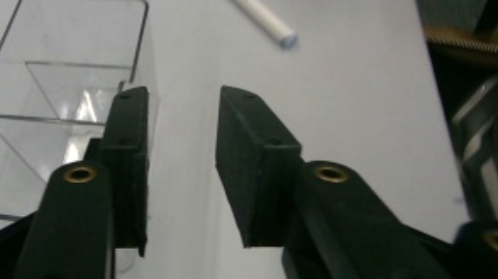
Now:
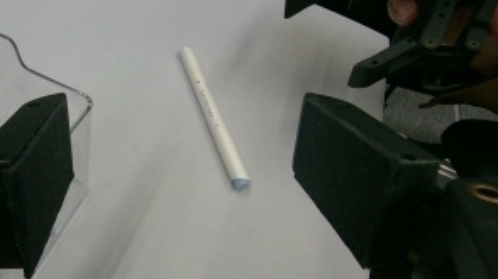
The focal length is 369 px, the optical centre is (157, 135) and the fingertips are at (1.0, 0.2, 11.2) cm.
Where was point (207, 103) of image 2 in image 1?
out of view
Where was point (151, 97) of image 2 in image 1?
out of view
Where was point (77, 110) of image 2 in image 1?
[135, 16]
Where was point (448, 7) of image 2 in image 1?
out of view
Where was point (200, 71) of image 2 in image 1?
out of view
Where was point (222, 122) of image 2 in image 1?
out of view
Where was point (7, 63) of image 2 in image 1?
out of view
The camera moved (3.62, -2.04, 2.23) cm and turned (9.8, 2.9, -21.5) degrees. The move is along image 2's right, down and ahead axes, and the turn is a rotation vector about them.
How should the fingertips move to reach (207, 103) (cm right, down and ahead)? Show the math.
Same point in image 1: out of view, so can't triangulate
Depth ≈ 30.5 cm
Right of the camera = (x − centre x) × depth / focal length = (207 − 157) × 30.5 / 369 = 4.1 cm
Down from the camera = (y − centre y) × depth / focal length = (103 − 135) × 30.5 / 369 = -2.6 cm
From the fingertips = (right, down, depth) − fingertips = (4.1, -2.6, 30.5) − (1.0, 0.2, 11.2) = (3.1, -2.8, 19.3) cm
Would the fingertips close on that exact spot? no
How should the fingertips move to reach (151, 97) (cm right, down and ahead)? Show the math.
Same point in image 1: out of view, so can't triangulate
Depth ≈ 31.4 cm
Right of the camera = (x − centre x) × depth / focal length = (151 − 157) × 31.4 / 369 = -0.5 cm
Down from the camera = (y − centre y) × depth / focal length = (97 − 135) × 31.4 / 369 = -3.2 cm
From the fingertips = (right, down, depth) − fingertips = (-0.5, -3.2, 31.4) − (1.0, 0.2, 11.2) = (-1.5, -3.4, 20.2) cm
Would the fingertips close on that exact spot? no
